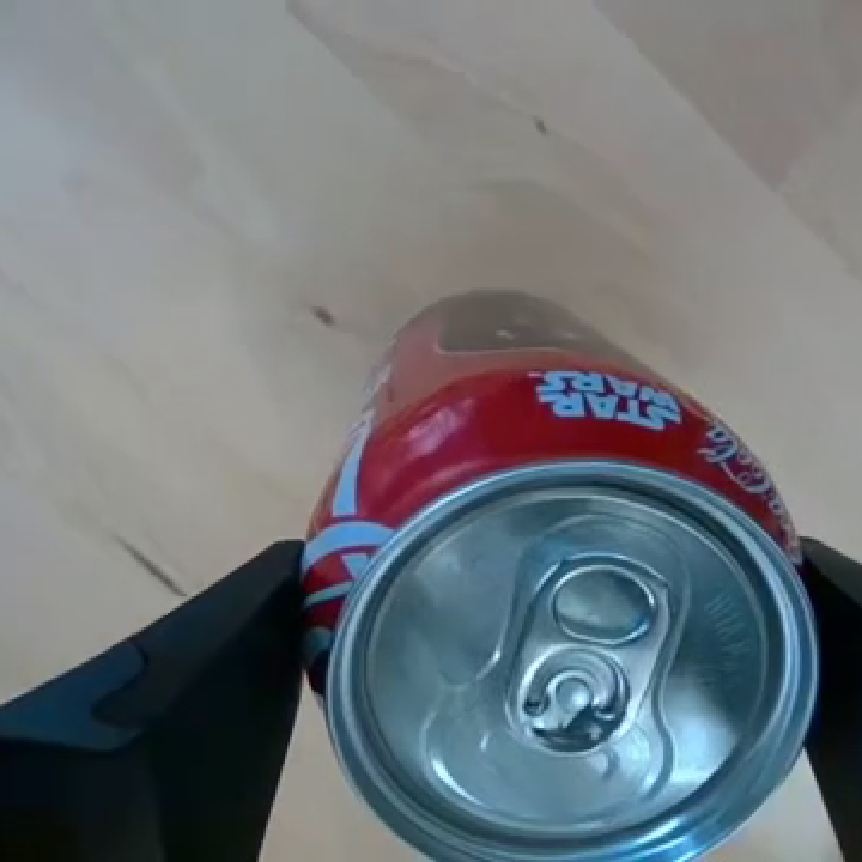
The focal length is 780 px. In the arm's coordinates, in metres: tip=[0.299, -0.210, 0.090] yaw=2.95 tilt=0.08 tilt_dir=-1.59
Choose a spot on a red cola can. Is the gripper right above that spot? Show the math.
Red cola can: at (563, 635)
Where the gripper would land: (516, 574)
Offset right in the image ≈ 0.004 m
Offset up in the image ≈ 0.004 m
Image right, in the arm's axes = (cos(yaw), sin(yaw)) = (cos(2.95), sin(2.95)) = (-0.982, 0.190)
Image up, in the arm's axes = (-sin(yaw), cos(yaw)) = (-0.190, -0.982)
Move = offset right × image right + offset up × image up = 0.004 × (-0.982, 0.190) + 0.004 × (-0.190, -0.982) = (-0.005, -0.003) m
New position = tip + move = (0.299, -0.210) + (-0.005, -0.003) = (0.294, -0.213) m
Length of the move = √((-0.005)² + (-0.003)²) = 0.006 m
Lined up (within 0.02 m)? 0.006 < 0.02, so yes
